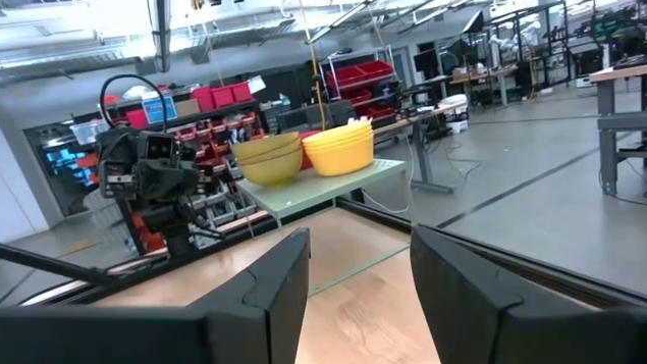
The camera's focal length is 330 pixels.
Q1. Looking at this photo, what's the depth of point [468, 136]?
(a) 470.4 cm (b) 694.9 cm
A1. a

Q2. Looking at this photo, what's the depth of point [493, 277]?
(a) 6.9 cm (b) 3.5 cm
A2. a

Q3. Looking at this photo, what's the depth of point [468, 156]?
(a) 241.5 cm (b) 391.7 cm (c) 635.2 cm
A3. b

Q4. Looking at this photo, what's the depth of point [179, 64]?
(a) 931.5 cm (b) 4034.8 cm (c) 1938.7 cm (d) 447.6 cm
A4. d

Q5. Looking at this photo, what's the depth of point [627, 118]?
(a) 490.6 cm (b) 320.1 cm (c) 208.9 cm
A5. c

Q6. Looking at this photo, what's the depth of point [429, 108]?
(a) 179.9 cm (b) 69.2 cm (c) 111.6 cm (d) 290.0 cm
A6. d

